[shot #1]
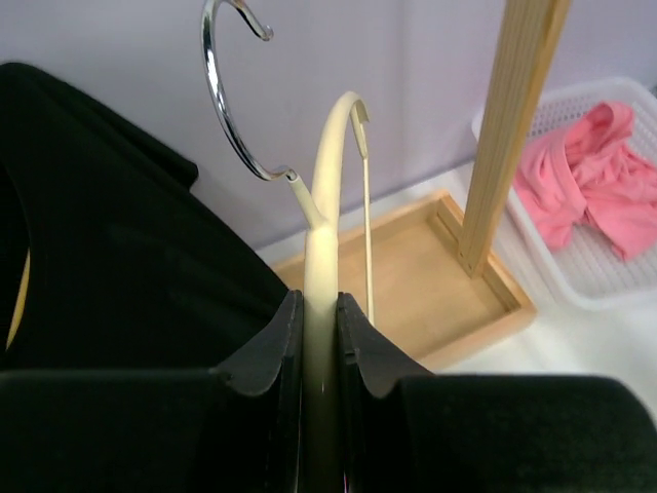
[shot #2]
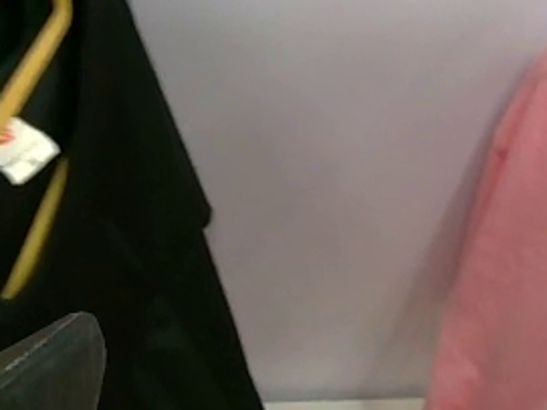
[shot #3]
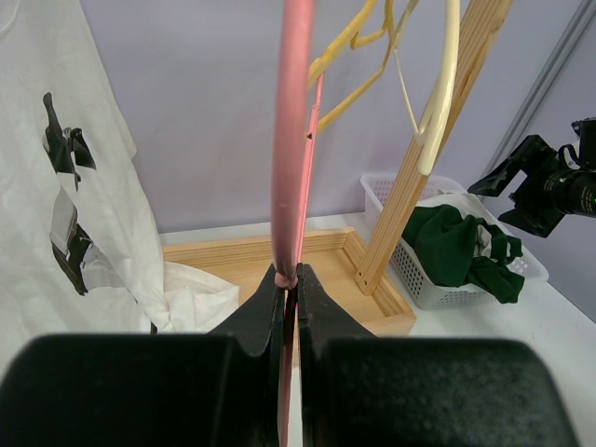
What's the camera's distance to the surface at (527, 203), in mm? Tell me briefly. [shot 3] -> The depth of the surface at (527, 203) is 511 mm.
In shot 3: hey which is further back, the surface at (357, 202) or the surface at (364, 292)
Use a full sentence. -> Measured from the camera, the farther of the surface at (357, 202) and the surface at (364, 292) is the surface at (357, 202).
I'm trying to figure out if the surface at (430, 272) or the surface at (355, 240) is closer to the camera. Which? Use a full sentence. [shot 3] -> Between the surface at (430, 272) and the surface at (355, 240), the lens is nearest to the surface at (430, 272).
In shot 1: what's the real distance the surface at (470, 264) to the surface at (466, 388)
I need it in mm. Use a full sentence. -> The distance separating the surface at (470, 264) and the surface at (466, 388) is roughly 575 mm.
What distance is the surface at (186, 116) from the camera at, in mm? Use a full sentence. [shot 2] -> In camera coordinates, the surface at (186, 116) has a depth of 570 mm.
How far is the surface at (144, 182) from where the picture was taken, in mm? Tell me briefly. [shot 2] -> The depth of the surface at (144, 182) is 467 mm.
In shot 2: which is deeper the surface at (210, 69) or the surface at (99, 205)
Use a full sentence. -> As for the surface at (210, 69) and the surface at (99, 205), the farther away is the surface at (210, 69).
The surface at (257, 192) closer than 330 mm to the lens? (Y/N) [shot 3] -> N
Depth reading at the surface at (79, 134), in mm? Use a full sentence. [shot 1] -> The surface at (79, 134) lies at roughly 341 mm from the camera.
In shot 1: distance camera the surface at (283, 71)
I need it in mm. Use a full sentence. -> The camera sees the surface at (283, 71) at a depth of 447 mm.
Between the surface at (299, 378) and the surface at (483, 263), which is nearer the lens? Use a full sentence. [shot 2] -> In the comparison between the surface at (483, 263) and the surface at (299, 378), the closer to the camera is the surface at (483, 263).
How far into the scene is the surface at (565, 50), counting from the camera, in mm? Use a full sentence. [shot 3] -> The camera sees the surface at (565, 50) at a depth of 785 mm.
